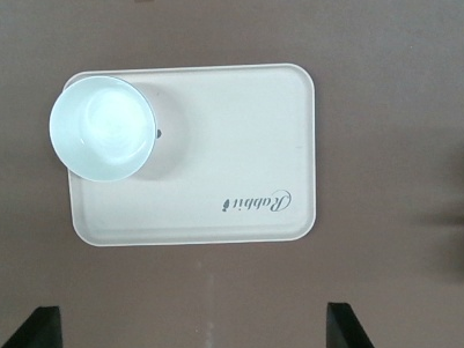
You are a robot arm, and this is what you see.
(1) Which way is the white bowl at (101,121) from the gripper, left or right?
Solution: Left.
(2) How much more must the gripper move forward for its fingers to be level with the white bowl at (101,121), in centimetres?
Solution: 38 centimetres ahead.
